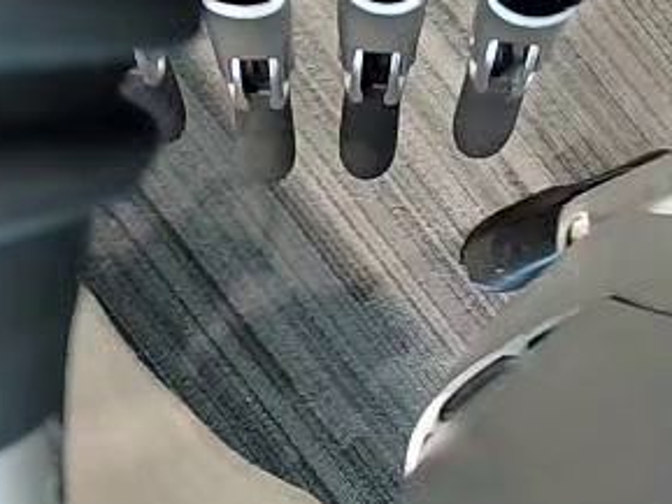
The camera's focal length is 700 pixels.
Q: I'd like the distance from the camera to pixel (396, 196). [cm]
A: 58.7 cm
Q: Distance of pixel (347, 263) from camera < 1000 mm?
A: yes
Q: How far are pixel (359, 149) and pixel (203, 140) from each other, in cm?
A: 44.1 cm
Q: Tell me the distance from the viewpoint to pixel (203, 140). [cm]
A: 61.7 cm
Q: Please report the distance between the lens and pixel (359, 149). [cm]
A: 19.8 cm
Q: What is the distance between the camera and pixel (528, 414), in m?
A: 0.119 m
